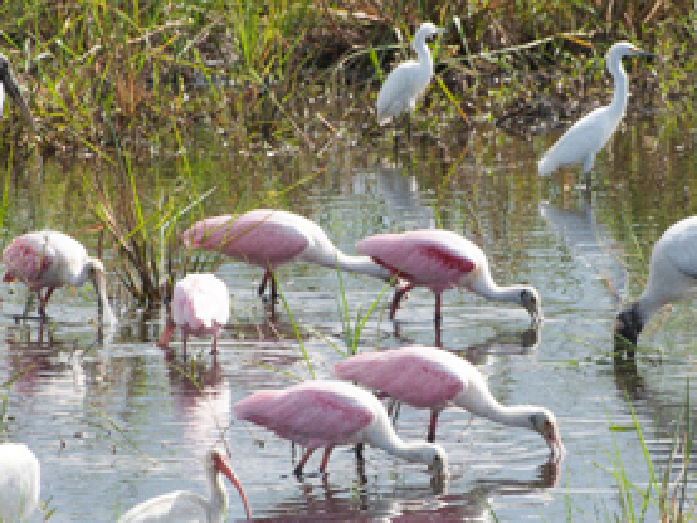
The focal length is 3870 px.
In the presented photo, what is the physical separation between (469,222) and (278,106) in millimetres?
5914

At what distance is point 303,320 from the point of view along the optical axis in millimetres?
17445

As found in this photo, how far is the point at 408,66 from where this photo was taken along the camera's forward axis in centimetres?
2701

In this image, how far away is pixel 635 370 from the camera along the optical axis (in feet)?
51.0

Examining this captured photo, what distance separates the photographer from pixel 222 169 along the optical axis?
1002 inches

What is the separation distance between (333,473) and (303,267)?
7.33 m

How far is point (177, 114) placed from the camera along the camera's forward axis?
2761cm

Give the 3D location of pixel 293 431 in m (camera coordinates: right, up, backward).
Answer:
(-0.18, -0.54, -12.35)

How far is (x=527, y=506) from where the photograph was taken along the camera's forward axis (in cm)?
1179

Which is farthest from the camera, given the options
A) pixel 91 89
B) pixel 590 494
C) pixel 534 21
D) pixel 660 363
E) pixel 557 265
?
pixel 534 21

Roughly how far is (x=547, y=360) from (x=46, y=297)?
2841mm

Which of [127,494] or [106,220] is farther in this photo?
[106,220]

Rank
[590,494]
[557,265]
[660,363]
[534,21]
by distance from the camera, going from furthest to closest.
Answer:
1. [534,21]
2. [557,265]
3. [660,363]
4. [590,494]

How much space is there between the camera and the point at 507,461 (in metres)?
12.9

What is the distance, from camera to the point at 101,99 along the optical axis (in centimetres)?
2626

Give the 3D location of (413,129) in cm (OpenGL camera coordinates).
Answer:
(49, 99, -2898)

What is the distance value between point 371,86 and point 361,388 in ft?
60.1

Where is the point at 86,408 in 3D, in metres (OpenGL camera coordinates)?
(-0.97, -0.54, -14.30)

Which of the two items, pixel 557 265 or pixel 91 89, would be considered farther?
pixel 91 89

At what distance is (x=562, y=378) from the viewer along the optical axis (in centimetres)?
1528

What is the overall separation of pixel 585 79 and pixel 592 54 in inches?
28.3

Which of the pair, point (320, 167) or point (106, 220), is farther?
point (320, 167)

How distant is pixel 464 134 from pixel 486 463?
1637 centimetres
